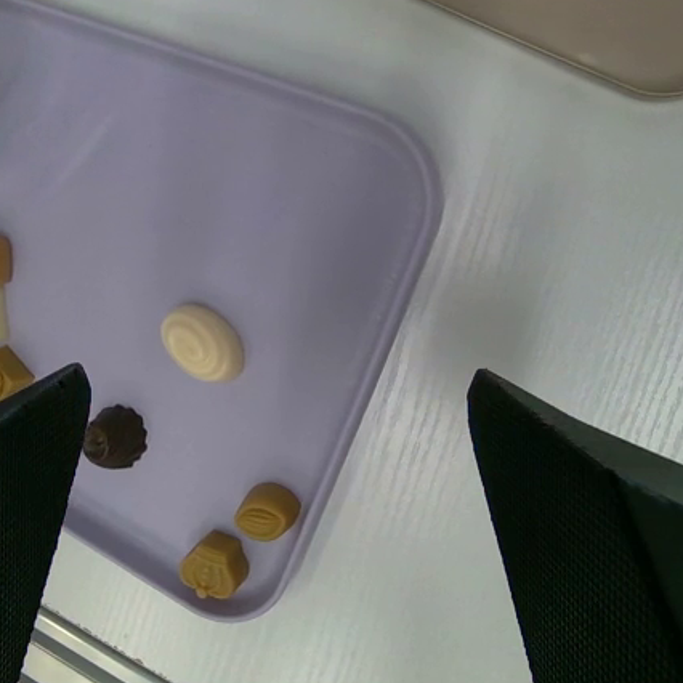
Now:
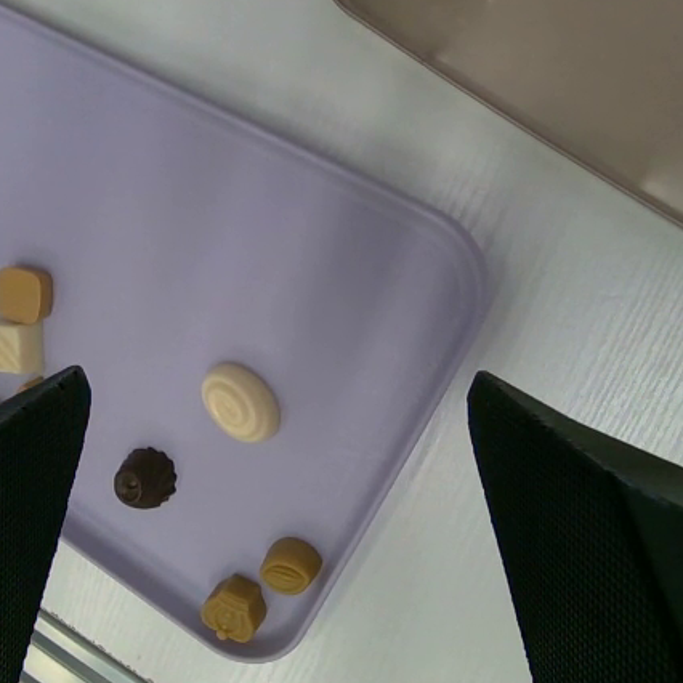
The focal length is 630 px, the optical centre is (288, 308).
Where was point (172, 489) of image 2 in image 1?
[143, 446]
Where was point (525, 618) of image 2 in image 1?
on the gripper
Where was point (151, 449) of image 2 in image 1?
[119, 406]
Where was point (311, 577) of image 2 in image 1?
[290, 521]
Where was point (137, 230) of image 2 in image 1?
[88, 179]
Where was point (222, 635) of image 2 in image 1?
[201, 593]
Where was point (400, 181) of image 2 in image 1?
[340, 91]
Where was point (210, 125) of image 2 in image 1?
[150, 63]
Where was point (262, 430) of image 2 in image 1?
[225, 367]
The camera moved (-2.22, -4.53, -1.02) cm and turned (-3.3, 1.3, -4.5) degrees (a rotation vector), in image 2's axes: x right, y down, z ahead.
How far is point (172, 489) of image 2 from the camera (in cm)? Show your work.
In image 1: (143, 446)
Lens distortion: small
Corrected for the turn = (143, 446) rotated by (3.3, -1.3, 4.5) degrees = (121, 397)
Parallax in y = 397 − 489 = -92 px
Pixels from centre = 397 − 308 = 89 px
Depth = (focal length × move down − pixels from centre × move ahead) ÷ parallax = (630 × (-4.53) − 89 × (-1.02)) ÷ (-92) = (-2853.9 − (-90.78)) ÷ (-92) = -2763.12 ÷ (-92) = 30.0 cm
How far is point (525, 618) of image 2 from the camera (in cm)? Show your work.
In image 1: it moves with the camera, so can't triangulate
Depth by eye ≈ 11.5 cm
